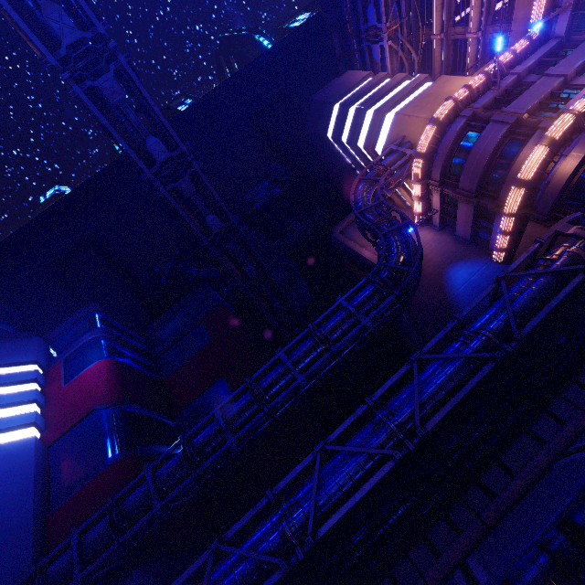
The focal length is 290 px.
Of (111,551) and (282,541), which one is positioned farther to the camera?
(111,551)

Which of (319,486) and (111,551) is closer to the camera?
(319,486)

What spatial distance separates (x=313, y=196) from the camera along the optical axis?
62.9 m

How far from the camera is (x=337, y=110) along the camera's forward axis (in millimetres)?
32031

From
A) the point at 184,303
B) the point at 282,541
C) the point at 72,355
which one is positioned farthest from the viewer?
the point at 184,303

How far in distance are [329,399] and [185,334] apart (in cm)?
1942

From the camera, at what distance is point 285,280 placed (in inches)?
1510

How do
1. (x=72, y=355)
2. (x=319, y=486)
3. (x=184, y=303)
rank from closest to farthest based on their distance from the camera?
(x=319, y=486) → (x=72, y=355) → (x=184, y=303)

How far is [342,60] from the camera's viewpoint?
38781 mm

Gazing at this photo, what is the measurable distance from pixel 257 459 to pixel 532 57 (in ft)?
126

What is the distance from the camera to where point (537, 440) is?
33.0ft

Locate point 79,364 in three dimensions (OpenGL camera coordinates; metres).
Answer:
(-20.48, -6.91, -28.19)

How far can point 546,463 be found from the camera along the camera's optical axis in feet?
31.4

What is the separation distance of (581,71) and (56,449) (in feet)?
156

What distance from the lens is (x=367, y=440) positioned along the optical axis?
11414 mm

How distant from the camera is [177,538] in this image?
19.1m

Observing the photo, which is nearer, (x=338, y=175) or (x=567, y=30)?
(x=567, y=30)

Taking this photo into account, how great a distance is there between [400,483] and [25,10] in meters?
21.6

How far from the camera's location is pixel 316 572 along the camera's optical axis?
10.3 m

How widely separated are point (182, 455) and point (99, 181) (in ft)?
198

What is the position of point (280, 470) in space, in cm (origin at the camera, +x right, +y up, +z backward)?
(-99, -1427, -2348)

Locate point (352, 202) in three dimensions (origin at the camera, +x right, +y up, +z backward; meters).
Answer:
(4.74, 7.12, -23.14)

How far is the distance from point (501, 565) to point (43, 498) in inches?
1096
